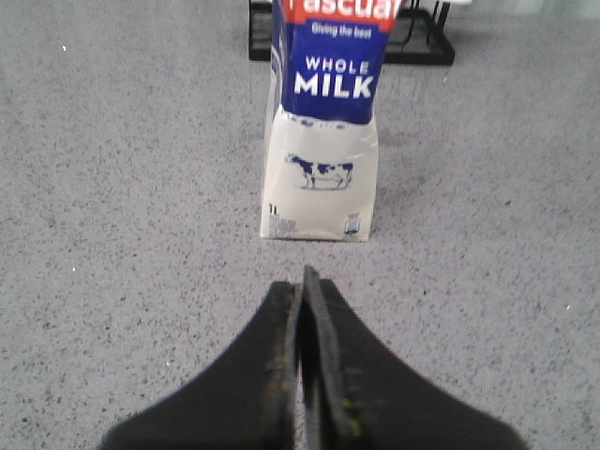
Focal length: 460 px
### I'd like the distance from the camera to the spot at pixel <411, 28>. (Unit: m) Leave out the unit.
0.540

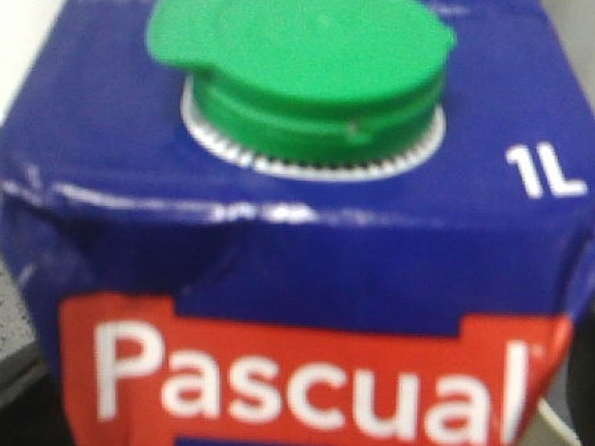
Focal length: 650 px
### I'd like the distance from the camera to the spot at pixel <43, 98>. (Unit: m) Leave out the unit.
0.064

